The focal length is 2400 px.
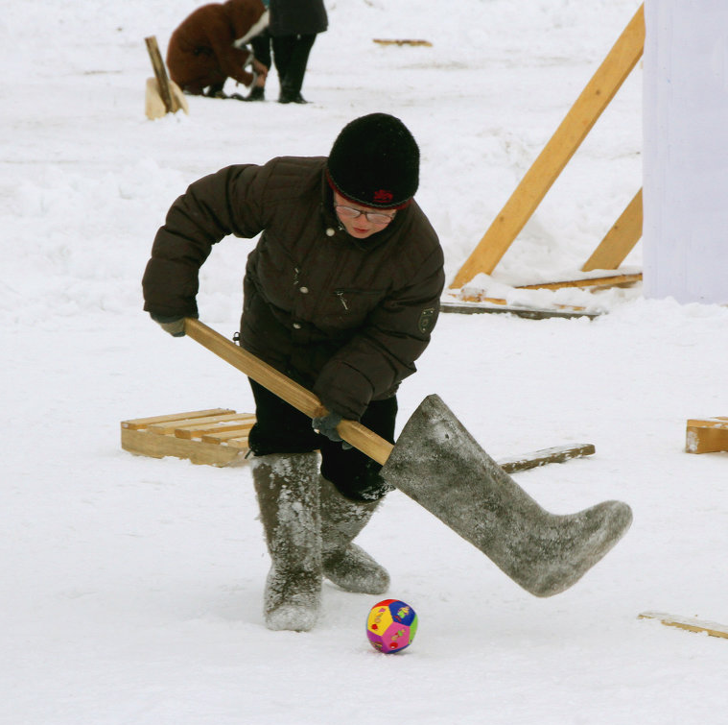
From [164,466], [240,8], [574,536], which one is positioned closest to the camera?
[574,536]

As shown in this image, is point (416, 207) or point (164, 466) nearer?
point (416, 207)

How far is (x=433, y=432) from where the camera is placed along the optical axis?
17.9ft

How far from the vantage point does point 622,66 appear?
576 inches

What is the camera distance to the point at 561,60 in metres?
32.9

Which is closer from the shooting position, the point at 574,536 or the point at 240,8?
the point at 574,536

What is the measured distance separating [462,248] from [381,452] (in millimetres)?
11587

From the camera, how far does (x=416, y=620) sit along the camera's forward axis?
17.3 feet

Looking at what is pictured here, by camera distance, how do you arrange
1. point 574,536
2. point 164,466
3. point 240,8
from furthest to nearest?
point 240,8 > point 164,466 > point 574,536

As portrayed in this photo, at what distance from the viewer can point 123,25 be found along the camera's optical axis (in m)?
35.5

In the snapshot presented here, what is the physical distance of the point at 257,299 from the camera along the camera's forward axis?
5.94m

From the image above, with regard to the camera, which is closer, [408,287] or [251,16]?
[408,287]

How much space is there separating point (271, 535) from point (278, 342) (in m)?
0.47

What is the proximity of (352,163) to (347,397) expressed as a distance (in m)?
0.56

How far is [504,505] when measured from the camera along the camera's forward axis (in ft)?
18.0

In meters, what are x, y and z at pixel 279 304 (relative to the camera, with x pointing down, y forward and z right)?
(-0.14, 5.71, -0.20)

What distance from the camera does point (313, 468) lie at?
5.86m

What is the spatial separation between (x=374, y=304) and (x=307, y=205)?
10.9 inches

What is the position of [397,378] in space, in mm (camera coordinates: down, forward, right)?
(39, 5668, 79)

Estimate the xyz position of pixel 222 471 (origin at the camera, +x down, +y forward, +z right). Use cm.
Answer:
(38, 849, -50)

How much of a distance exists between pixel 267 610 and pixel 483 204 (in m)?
12.7

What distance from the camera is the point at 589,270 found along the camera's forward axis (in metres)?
16.7

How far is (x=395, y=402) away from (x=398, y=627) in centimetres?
108
